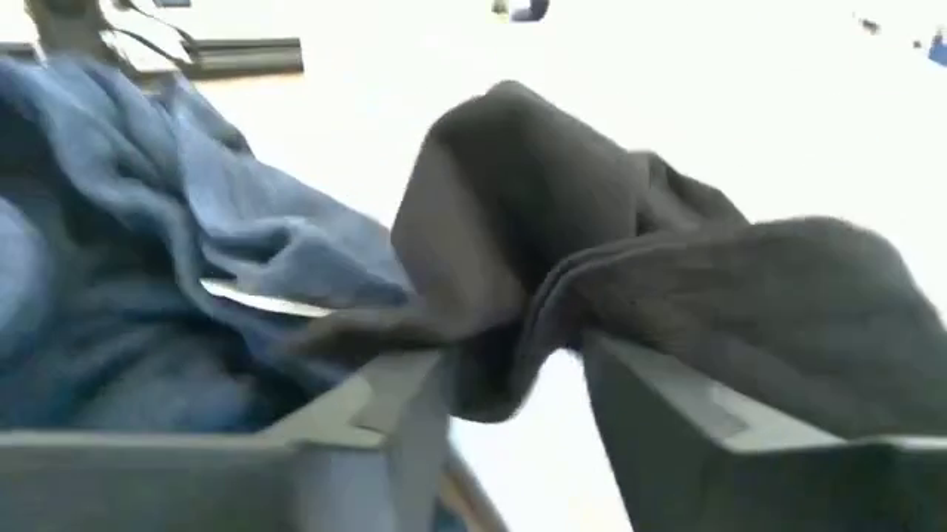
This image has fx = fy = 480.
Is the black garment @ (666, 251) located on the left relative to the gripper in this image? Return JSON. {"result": false}
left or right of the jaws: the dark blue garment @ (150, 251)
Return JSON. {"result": "left"}
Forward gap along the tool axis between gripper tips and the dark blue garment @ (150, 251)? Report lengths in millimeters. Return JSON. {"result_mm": 21}
